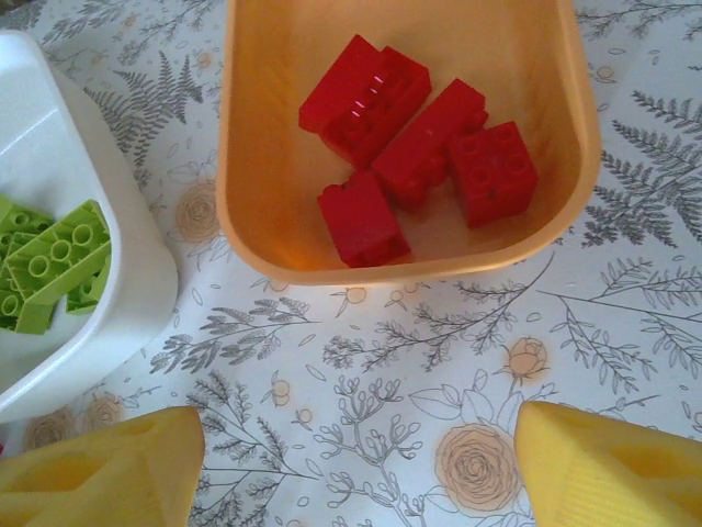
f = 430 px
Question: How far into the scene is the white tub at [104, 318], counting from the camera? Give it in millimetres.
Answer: approx. 202 millimetres

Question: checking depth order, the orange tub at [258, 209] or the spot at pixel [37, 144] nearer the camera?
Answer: the orange tub at [258, 209]

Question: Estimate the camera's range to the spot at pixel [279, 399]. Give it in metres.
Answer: approx. 0.235 metres

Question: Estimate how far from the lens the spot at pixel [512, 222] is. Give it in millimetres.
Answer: approx. 221 millimetres

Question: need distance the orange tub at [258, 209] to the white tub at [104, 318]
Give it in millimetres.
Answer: approx. 90 millimetres

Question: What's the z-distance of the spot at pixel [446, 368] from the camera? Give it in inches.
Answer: approx. 8.5 inches

